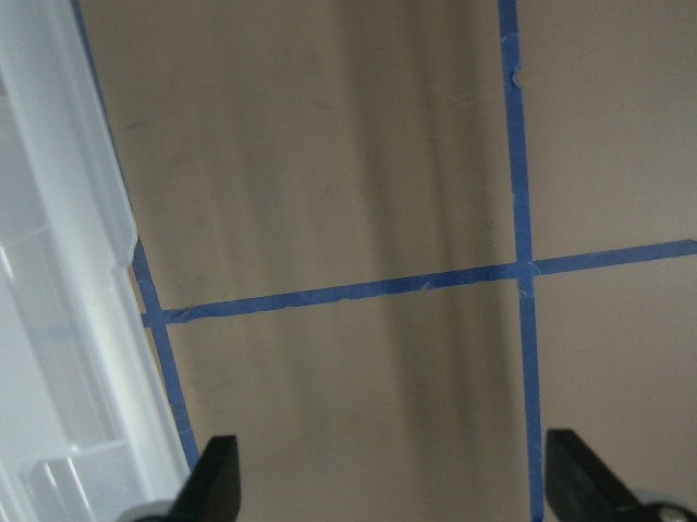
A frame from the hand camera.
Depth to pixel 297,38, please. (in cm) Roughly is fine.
28 centimetres
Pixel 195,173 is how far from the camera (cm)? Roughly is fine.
30 centimetres
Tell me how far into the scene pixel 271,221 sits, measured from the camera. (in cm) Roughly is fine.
31 centimetres
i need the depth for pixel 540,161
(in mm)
298 millimetres
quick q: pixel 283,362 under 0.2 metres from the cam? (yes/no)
no
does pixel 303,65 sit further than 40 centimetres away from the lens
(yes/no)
no
